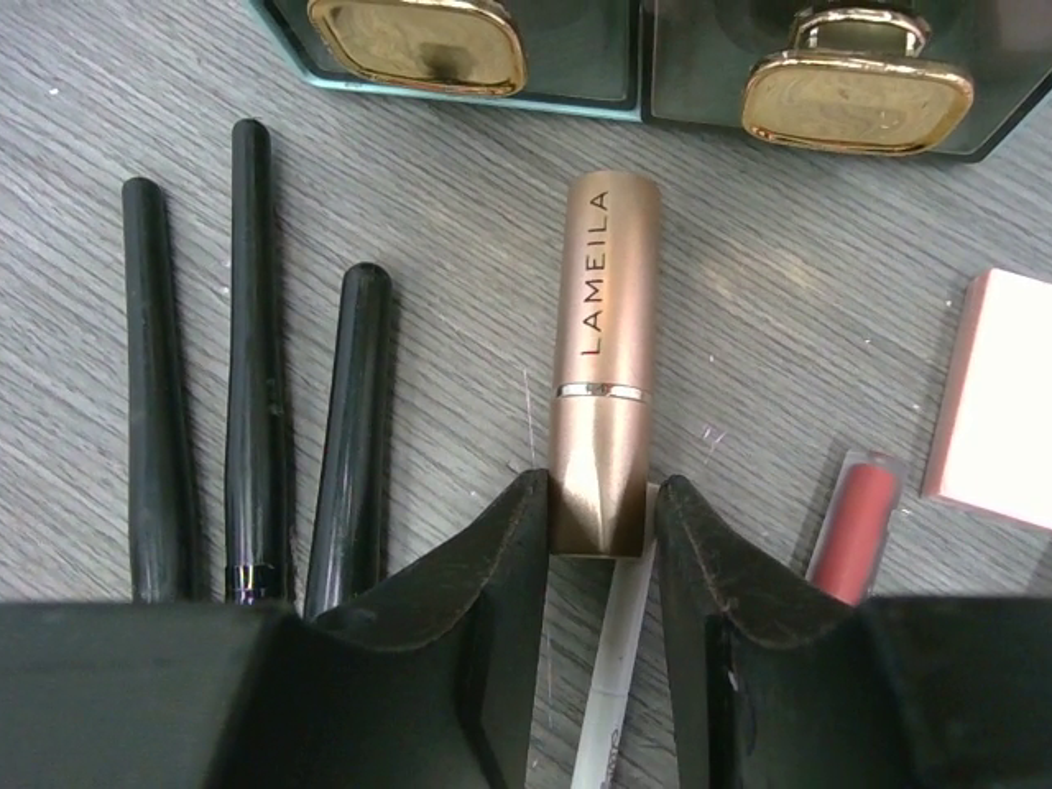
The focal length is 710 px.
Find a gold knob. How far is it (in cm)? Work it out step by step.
Position in the image: (847, 94)
Endpoints: (751, 73), (972, 88)
Span in the image = √((972 − 751)² + (88 − 73)²) = 222 px
Real span ≈ 3.6 cm
Depth = focal length × real span ÷ span in the image = 710 × 3.6 ÷ 222 = 11.5 cm
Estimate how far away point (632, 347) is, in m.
0.144
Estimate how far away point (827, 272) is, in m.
0.163
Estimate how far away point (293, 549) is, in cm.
15.4
